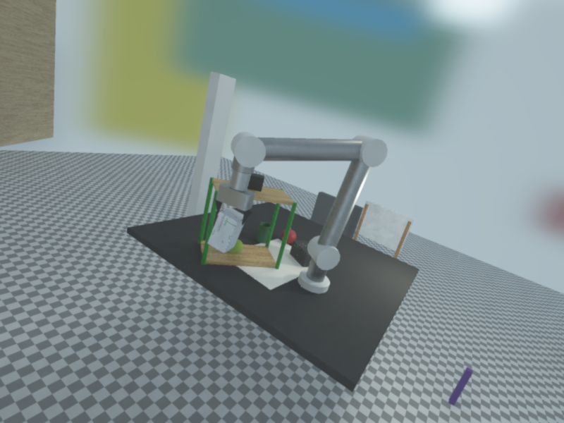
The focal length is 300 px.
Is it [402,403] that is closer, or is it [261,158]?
[261,158]

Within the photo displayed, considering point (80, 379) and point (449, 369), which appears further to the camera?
point (449, 369)

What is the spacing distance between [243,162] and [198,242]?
21.23 inches

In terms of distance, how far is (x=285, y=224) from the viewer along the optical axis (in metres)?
1.812

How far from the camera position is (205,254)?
1.146 metres

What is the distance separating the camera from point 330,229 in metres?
1.127

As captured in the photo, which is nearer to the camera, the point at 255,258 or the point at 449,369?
the point at 255,258

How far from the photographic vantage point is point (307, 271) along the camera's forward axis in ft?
3.969

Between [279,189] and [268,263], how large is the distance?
319 mm

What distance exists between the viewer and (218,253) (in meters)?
1.247

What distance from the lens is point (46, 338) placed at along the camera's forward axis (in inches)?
61.50

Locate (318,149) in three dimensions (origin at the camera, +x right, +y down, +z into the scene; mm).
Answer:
(118, -201, 988)

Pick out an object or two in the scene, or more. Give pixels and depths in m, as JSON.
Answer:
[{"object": "box", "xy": [226, 230], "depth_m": 1.005}, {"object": "mug", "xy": [263, 232], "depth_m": 1.462}]

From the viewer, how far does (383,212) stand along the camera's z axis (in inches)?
101.25

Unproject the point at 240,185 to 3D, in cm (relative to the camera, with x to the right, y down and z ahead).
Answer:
(-13.2, -8.4, 96.9)

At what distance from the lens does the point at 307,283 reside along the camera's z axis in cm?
117.1

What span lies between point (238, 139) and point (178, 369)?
4.302ft

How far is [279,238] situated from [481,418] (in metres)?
1.624
